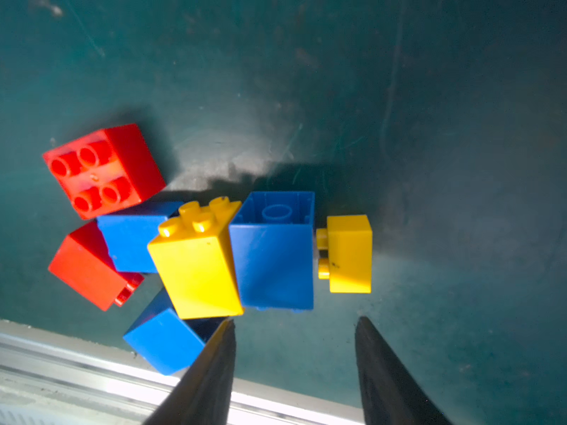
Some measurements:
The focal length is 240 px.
the aluminium rail at pixel (59, 367) z distance from camera - 20.5 cm
pixel of the tall yellow brick - (198, 261)
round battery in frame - no
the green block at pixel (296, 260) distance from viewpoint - not in view
